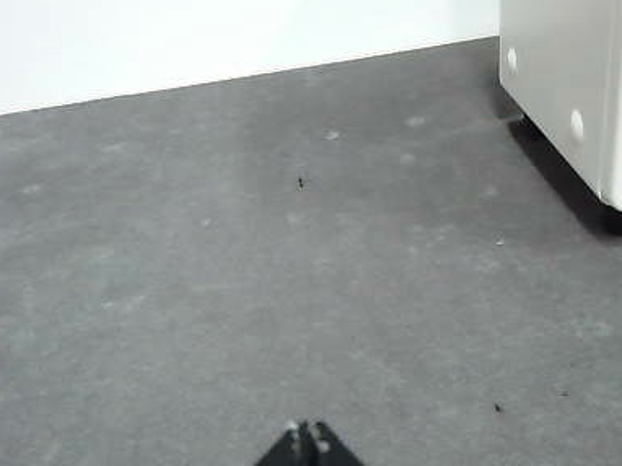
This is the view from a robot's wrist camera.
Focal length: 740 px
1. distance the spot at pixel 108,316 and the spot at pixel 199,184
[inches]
6.5in.
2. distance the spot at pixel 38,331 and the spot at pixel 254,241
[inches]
5.3in.
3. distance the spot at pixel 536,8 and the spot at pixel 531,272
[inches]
6.5in.
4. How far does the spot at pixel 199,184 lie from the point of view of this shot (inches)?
21.3in.
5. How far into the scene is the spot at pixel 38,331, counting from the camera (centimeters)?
39.7cm.
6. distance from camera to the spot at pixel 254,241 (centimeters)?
45.2cm.
